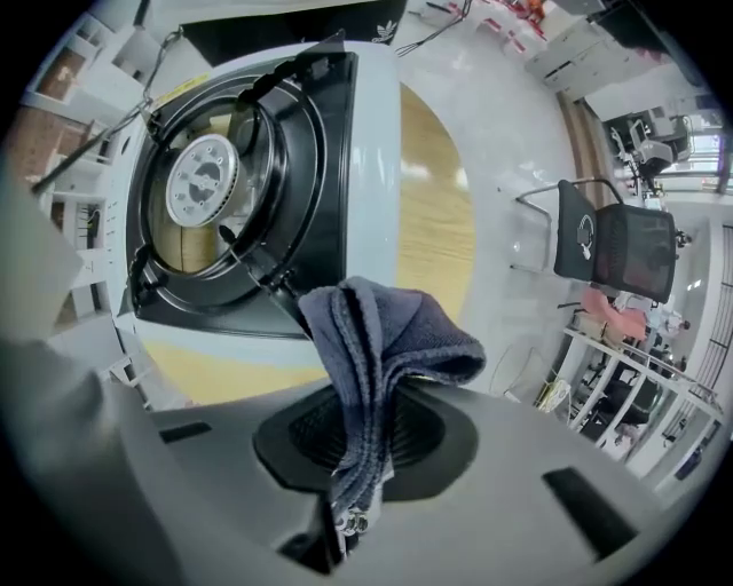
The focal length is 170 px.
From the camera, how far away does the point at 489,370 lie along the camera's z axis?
1.156 metres

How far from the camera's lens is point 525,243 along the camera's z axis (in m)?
0.962

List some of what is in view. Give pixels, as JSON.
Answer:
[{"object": "round burner", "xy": [203, 177]}, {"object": "black chair", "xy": [613, 252]}, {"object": "folded grey-blue cloth", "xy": [384, 337]}]

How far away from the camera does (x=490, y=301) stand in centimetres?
102.4

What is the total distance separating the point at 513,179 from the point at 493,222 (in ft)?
1.343

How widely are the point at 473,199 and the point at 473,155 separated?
1.003 feet

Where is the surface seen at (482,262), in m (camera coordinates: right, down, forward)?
(0.718, -0.160, 0.960)

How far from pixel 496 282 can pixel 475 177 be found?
68.2 cm

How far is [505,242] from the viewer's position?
94.7 centimetres

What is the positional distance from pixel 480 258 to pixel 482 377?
3.180ft

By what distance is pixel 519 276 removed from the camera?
1.009m

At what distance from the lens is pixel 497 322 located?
3.493 ft

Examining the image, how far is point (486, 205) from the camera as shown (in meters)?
0.888

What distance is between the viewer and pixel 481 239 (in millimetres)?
929

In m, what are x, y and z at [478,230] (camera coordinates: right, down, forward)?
(0.668, -0.350, 0.917)
